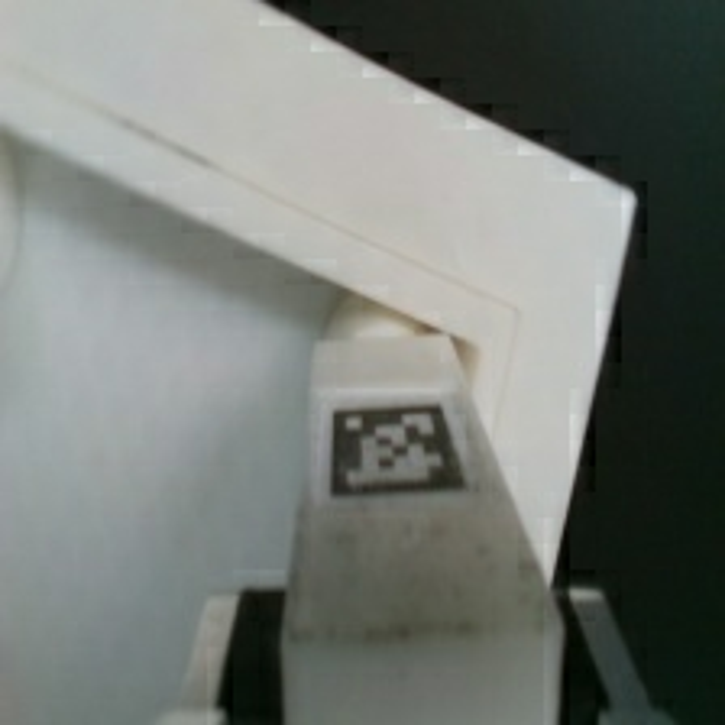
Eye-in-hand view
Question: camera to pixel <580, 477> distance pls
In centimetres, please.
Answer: 15.3cm.

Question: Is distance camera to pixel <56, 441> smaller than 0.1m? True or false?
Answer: False.

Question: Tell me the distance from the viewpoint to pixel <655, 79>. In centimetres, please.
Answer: 13.5cm.

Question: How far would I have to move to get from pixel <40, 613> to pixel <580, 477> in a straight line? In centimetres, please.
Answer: 16.6cm.

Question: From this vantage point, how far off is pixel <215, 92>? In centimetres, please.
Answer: 10.8cm.

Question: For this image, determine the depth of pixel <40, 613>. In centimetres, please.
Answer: 15.7cm.

